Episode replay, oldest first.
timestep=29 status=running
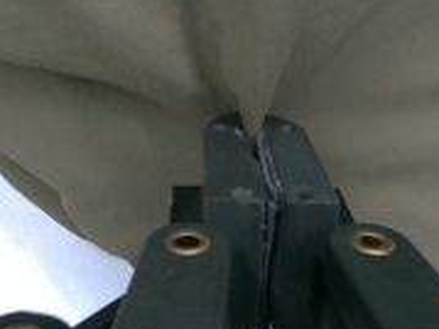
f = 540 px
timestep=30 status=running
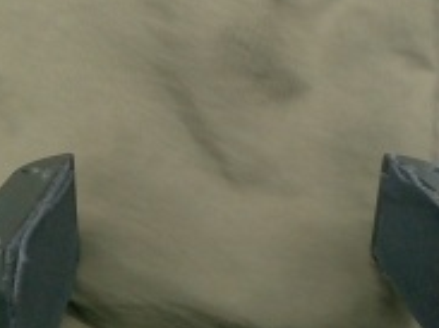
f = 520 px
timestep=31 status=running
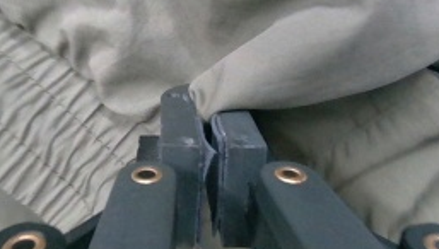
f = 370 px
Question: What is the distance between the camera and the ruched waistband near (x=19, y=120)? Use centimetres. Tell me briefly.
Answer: About 16.1 centimetres from the camera.

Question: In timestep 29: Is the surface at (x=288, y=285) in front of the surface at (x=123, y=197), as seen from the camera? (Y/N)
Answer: Y

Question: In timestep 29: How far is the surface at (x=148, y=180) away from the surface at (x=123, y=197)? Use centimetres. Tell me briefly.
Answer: Roughly 0.7 centimetres.

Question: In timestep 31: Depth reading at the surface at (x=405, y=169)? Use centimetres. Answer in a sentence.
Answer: It's roughly 10.6 centimetres from the lens.

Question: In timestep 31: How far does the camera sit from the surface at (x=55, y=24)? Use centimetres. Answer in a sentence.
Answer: I'd say 16.5 centimetres.

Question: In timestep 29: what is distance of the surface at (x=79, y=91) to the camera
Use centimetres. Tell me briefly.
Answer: 11.1 centimetres.

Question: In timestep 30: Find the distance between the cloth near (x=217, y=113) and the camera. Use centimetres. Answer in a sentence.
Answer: It's about 15.9 centimetres away.

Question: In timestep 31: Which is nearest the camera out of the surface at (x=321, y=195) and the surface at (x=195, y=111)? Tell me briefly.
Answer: Should be the surface at (x=321, y=195).

